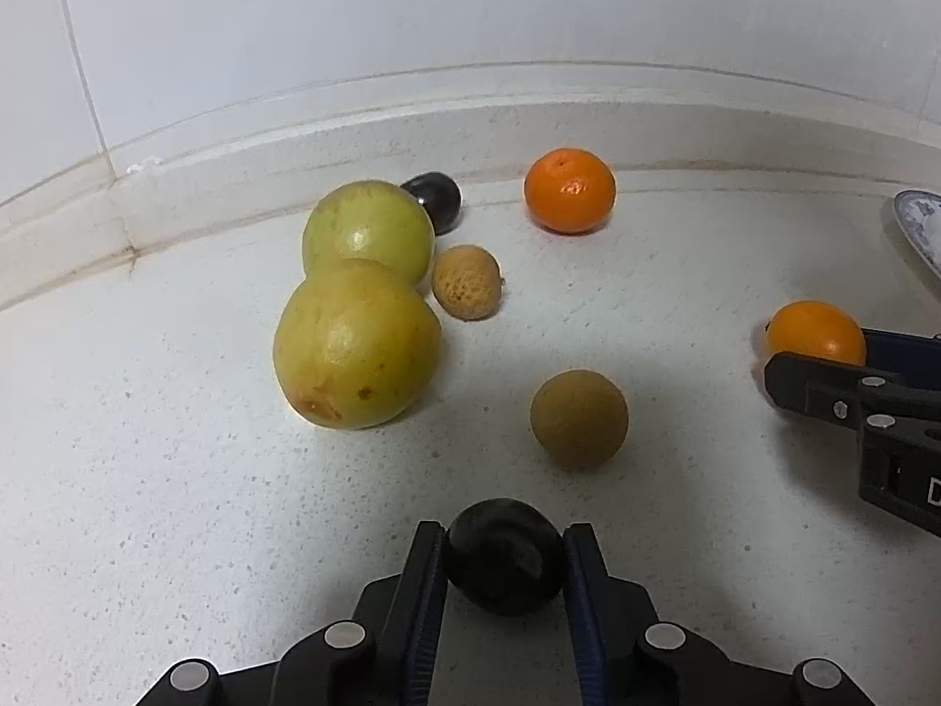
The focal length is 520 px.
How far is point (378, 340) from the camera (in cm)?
12.8
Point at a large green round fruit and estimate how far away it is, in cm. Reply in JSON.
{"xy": [355, 344], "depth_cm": 12.7}
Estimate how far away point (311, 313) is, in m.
0.127
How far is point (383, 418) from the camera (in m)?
0.142
